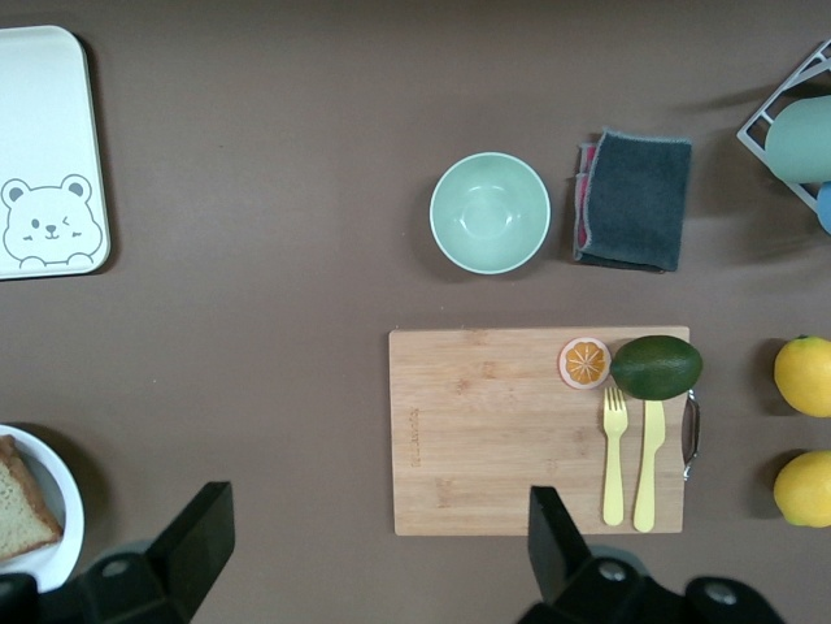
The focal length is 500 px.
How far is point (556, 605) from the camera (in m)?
0.090
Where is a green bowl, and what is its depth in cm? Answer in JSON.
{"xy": [488, 204], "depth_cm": 53.9}
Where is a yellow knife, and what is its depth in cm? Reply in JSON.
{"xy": [653, 408], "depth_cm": 55.0}
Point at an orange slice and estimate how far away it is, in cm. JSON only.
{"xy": [584, 358], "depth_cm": 54.7}
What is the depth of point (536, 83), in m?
0.539
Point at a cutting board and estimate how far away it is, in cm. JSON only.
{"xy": [488, 423], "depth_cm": 56.2}
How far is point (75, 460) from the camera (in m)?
0.603
